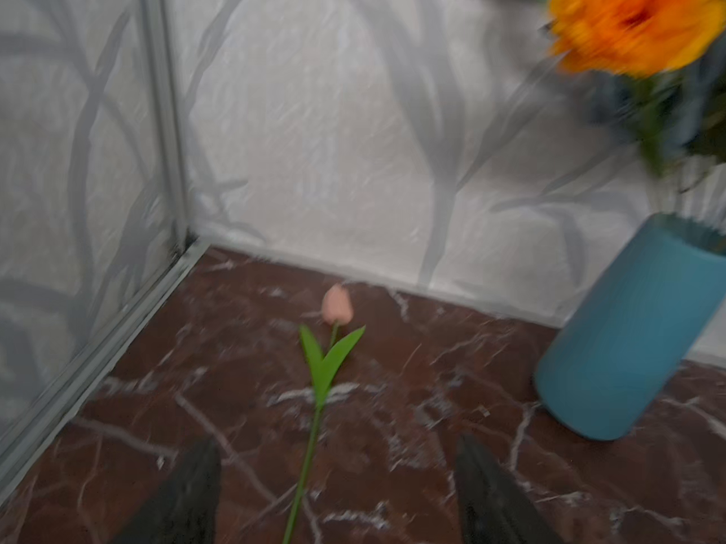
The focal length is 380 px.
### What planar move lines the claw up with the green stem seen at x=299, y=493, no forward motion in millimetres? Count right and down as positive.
-30, +241

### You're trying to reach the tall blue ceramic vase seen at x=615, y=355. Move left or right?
right

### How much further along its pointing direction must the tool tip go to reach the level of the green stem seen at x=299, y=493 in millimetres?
139

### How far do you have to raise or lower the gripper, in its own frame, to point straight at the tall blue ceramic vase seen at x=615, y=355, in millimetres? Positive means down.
+161

